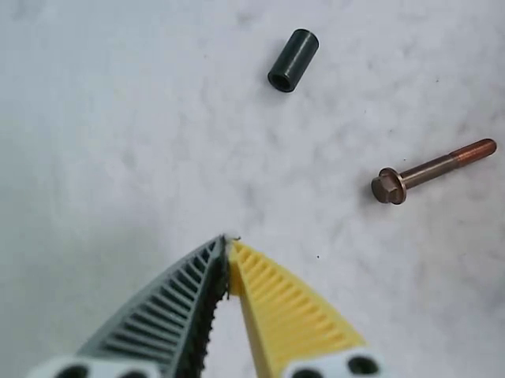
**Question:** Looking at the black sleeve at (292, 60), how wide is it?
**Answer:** 0.016 meters

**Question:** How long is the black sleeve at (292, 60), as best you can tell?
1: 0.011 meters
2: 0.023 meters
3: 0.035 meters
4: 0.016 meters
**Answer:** 3

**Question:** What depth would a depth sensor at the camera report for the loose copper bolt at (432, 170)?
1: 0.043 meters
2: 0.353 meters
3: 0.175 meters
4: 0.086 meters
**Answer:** 3

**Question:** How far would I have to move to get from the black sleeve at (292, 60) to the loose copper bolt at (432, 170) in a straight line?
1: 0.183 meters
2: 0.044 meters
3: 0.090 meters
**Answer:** 3

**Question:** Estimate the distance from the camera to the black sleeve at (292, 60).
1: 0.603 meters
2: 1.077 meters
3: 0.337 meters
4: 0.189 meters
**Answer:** 4

